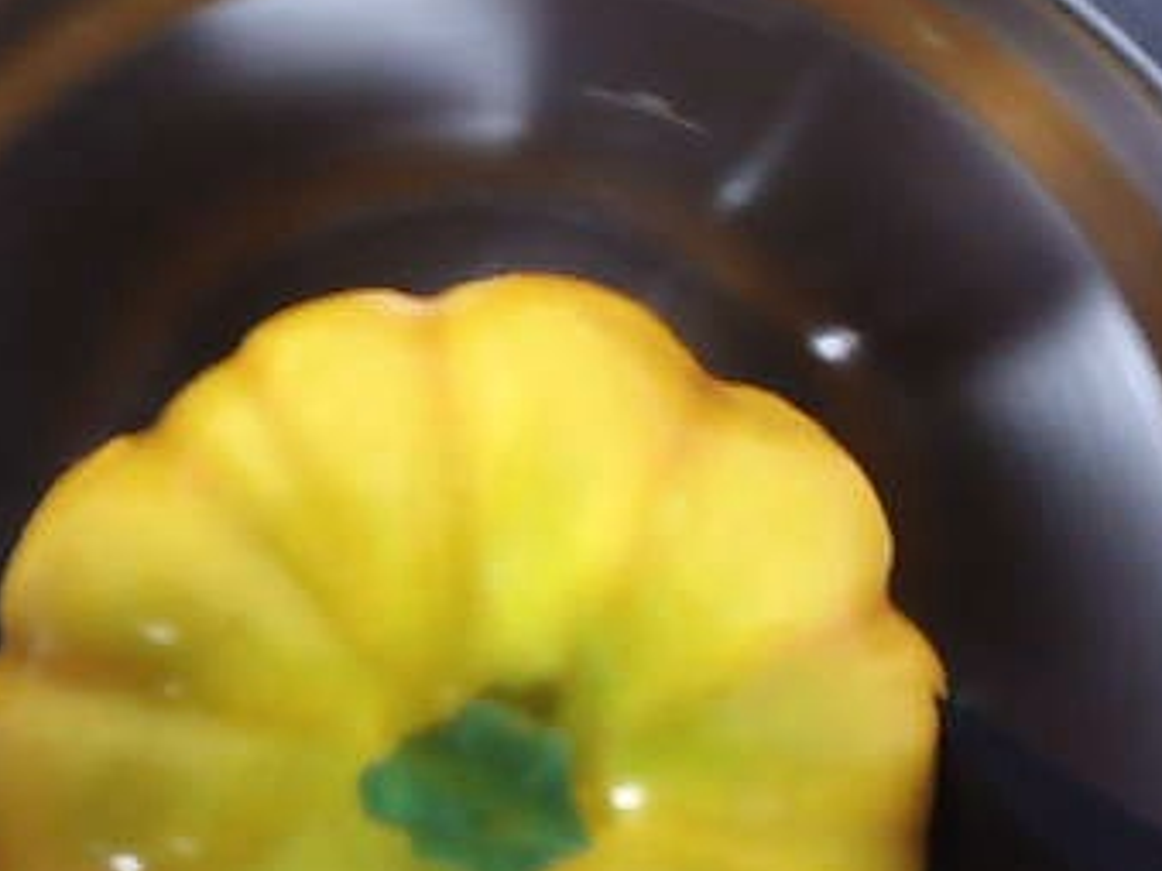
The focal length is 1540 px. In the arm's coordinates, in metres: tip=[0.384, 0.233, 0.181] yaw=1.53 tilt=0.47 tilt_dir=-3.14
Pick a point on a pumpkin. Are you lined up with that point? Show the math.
Pumpkin: at (461, 732)
Going straight down, the gripper lands at: (451, 764)
Gap right in the image ≈ 0.000 m
Gap up in the image ≈ 0.006 m
Image right, in the arm's axes = (cos(yaw), sin(yaw)) = (cos(1.53), sin(1.53)) = (0.041, 0.999)
Image up, in the arm's axes = (-sin(yaw), cos(yaw)) = (-0.999, 0.041)
Move = gap right × image right + gap up × image up = 0.000 × (0.041, 0.999) + 0.006 × (-0.999, 0.041) = (-0.006, 0.000) m
Target = tip + move = (0.384, 0.233) + (-0.006, 0.000) = (0.378, 0.233) m
Length of the move = √((-0.006)² + 0.000²) = 0.006 m
Lined up (within 0.02 m)? 0.006 < 0.02, so yes
